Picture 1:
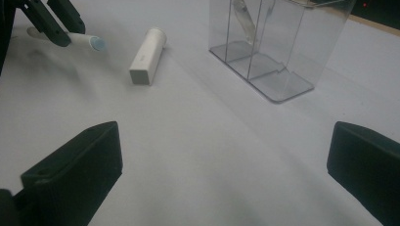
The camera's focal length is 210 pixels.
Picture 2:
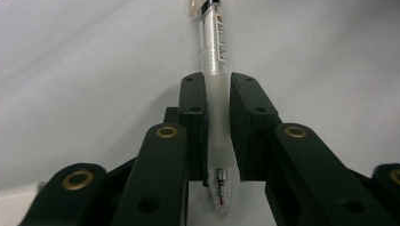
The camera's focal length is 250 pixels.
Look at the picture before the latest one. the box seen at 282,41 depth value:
16 cm
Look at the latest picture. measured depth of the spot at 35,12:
12 cm
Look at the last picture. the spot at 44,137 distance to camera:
10 cm
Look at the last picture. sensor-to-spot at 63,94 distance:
11 cm
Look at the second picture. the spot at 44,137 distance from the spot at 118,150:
3 cm
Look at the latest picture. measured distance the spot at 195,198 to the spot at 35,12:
11 cm
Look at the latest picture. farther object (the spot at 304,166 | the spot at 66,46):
The spot at 66,46
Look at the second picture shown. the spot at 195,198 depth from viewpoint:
10 cm
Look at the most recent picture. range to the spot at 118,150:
10 cm
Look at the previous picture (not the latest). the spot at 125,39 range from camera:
30 cm
